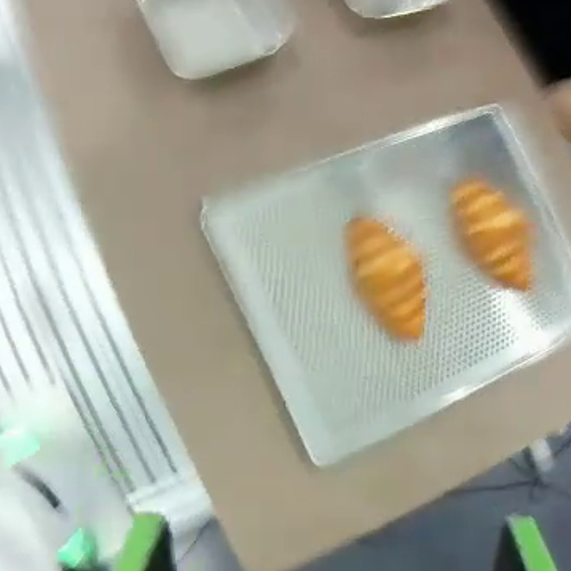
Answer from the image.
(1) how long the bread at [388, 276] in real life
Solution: Around 12.7 cm, longest side.
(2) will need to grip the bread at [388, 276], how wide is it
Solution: 7.1 cm
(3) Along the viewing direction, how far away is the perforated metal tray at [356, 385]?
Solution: Its depth is about 61.6 cm.
